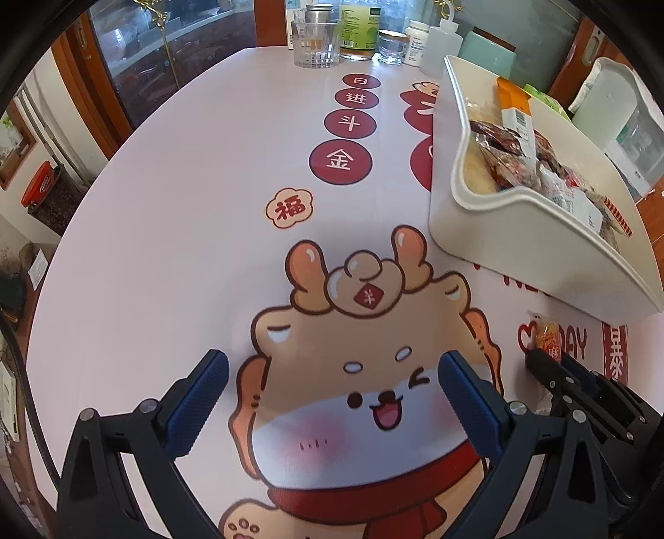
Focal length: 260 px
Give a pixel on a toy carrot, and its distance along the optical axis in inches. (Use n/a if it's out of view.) n/a
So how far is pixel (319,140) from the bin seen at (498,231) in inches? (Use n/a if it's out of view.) 7.0 in.
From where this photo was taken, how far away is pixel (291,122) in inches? 9.1 in.
